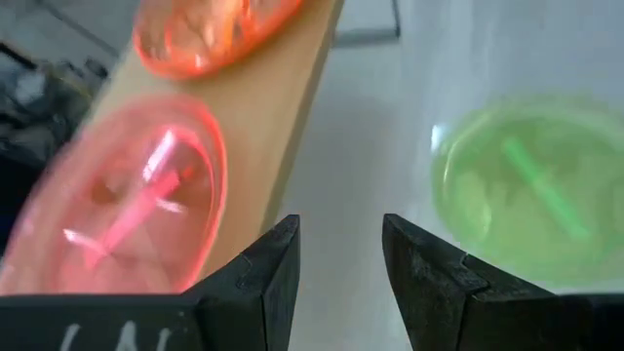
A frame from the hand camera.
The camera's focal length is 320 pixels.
Any idea how far the spot at pixel (451, 253) is from the spot at pixel (111, 114) (metres)? Round it. Format: JSON
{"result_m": 0.26}
The spot at pixel (123, 38) is further than the spot at pixel (111, 114) by how much (metres)? Round it. Format: JSON
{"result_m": 2.25}
Report the point-to-point distance between the spot at pixel (577, 17) and the spot at pixel (229, 181). [metres] Round it. Format: JSON
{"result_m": 0.35}
Work out how far the spot at pixel (123, 38) is from the spot at pixel (62, 43). [metres] Round it. Format: JSON
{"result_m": 0.89}
Distance of the spot at pixel (229, 181) from the lens (metres)? Round it. Format: JSON
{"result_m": 0.17}
Is it the spot at pixel (451, 253) or the spot at pixel (62, 43) that's farther from the camera? Format: JSON
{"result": "spot at pixel (62, 43)"}
